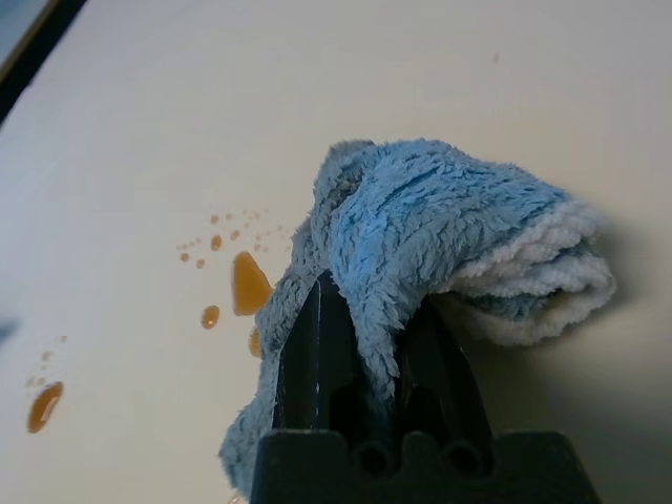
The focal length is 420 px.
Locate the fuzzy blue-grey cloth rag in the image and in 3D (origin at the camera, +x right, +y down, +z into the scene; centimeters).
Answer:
(420, 209), at (2.1, -1.0, 9.8)

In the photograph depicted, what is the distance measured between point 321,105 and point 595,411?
20.0 centimetres

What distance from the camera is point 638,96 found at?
143mm

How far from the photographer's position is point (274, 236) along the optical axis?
0.219m

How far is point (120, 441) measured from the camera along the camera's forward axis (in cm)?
22.0

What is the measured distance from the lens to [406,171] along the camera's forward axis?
10.6 cm

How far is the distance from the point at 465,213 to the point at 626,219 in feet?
0.231

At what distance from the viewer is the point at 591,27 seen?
0.539 feet

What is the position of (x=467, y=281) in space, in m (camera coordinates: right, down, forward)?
(0.034, 0.008, 0.104)

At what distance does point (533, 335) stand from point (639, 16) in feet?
0.433

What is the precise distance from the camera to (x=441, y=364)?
82mm

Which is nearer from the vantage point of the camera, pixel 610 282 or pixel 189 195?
pixel 610 282

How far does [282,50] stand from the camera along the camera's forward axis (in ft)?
0.987

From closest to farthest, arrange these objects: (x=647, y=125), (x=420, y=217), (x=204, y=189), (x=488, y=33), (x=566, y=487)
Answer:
1. (x=566, y=487)
2. (x=420, y=217)
3. (x=647, y=125)
4. (x=488, y=33)
5. (x=204, y=189)

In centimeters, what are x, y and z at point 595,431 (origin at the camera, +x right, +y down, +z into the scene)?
(7.5, 5.1, 11.5)

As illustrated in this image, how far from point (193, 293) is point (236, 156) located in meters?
0.097

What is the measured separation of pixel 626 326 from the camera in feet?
0.394

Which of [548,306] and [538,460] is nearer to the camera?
[538,460]
